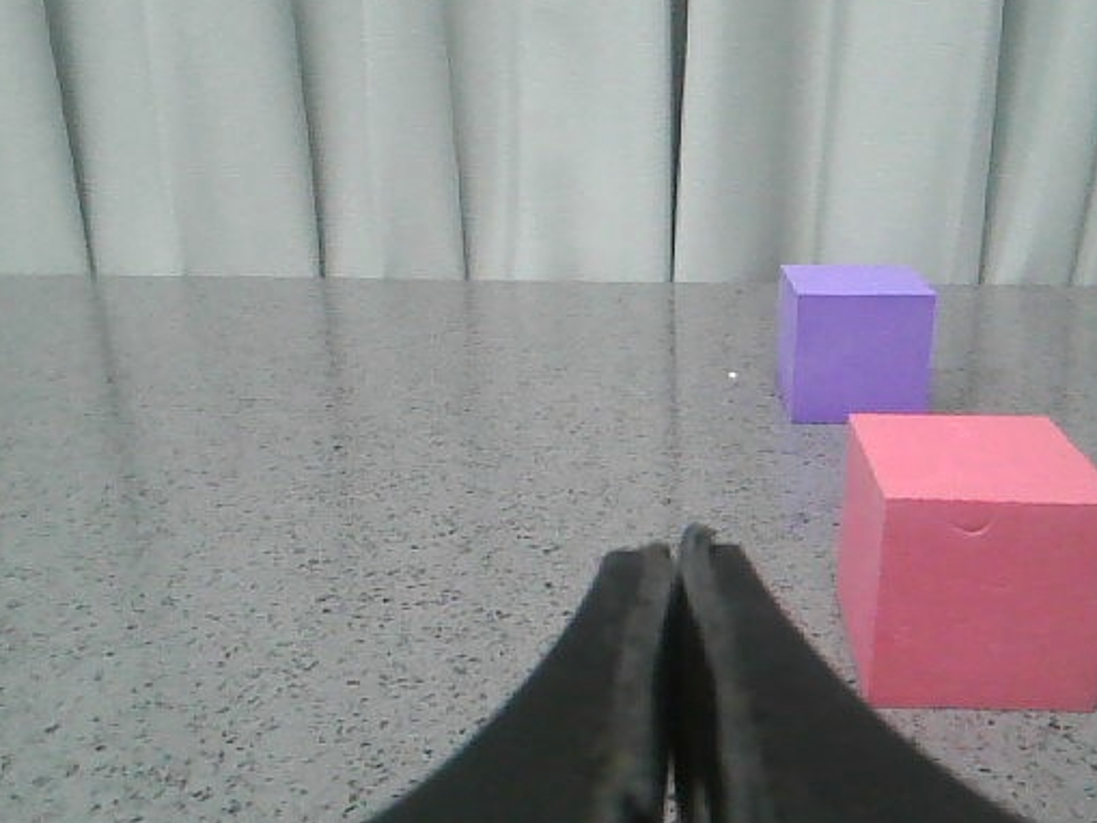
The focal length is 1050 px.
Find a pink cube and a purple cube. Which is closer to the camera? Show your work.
Pink cube: at (983, 528), depth ≈ 26.0 cm
Purple cube: at (854, 345), depth ≈ 46.0 cm
Compare the depths: 26.0 < 46.0
Closer to the camera: pink cube
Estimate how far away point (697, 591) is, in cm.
10.8
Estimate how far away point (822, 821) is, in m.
0.066
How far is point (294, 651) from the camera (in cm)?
29.8
